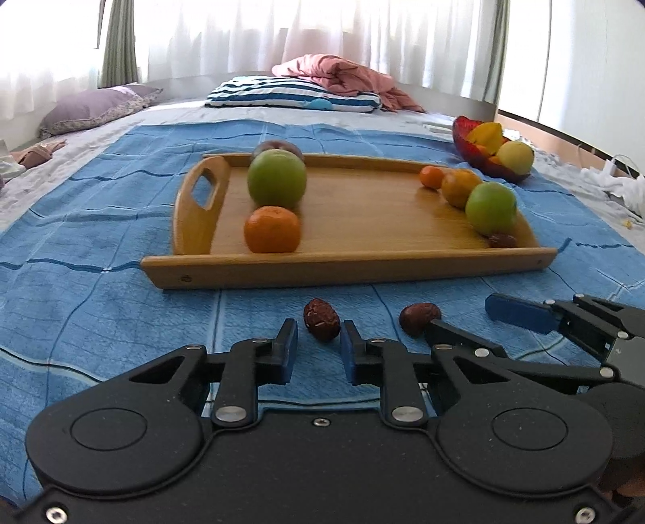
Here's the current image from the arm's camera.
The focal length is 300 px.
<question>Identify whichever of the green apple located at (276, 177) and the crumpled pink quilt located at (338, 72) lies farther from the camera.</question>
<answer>crumpled pink quilt</answer>
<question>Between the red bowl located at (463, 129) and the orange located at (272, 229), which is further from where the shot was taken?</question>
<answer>red bowl</answer>
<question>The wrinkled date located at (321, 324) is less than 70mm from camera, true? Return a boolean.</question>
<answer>False</answer>
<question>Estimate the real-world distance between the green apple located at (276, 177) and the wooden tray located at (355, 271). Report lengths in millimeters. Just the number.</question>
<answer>118</answer>
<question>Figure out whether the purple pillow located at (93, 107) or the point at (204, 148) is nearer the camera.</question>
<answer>point at (204, 148)</answer>
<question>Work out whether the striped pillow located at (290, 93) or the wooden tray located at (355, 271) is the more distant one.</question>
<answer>striped pillow</answer>
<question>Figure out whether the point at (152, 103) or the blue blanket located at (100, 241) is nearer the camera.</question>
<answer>blue blanket located at (100, 241)</answer>
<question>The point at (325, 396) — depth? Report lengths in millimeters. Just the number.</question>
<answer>139</answer>
